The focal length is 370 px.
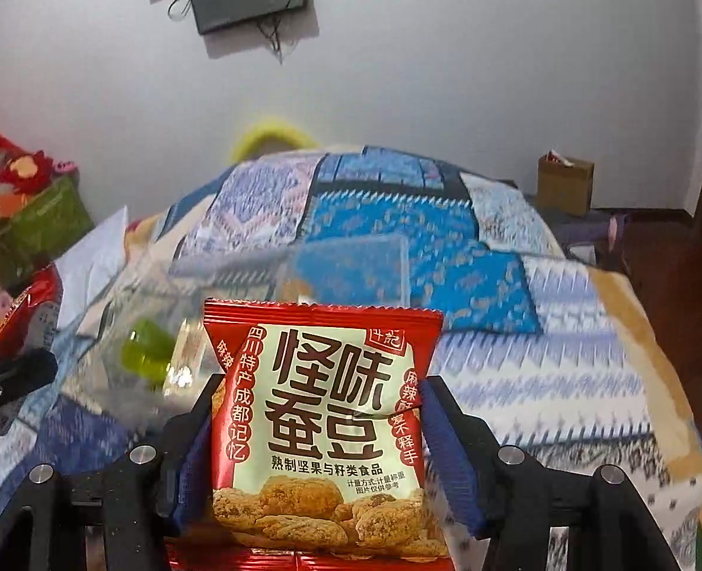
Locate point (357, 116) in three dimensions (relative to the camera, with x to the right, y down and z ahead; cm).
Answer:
(3.0, -62.0, 124.8)

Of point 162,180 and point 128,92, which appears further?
point 162,180

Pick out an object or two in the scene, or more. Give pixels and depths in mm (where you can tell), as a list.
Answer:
- clear plastic box [353, 269]
- green jelly cup [148, 358]: 262 mm
- red-and-cream broad-bean snack packet [326, 423]: 97 mm
- cardboard box [566, 186]: 1065 mm

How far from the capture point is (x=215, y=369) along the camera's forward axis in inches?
10.11

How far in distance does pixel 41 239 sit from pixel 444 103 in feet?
5.561

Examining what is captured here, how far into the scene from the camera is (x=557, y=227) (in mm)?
1108

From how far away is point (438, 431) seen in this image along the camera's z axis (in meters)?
0.092

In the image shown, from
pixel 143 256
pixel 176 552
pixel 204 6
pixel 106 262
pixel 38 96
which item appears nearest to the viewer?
pixel 176 552

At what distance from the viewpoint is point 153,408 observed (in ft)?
0.740

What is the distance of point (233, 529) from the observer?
72 millimetres

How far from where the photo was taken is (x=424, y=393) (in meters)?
0.107

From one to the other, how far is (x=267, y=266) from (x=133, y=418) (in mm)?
228

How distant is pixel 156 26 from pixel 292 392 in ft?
4.948

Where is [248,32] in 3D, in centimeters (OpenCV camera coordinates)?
(-34.4, -89.9, 103.6)

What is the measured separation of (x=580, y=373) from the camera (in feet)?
0.803

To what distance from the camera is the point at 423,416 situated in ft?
0.342

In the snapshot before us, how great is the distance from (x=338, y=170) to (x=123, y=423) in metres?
0.454

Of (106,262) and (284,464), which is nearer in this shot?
(284,464)
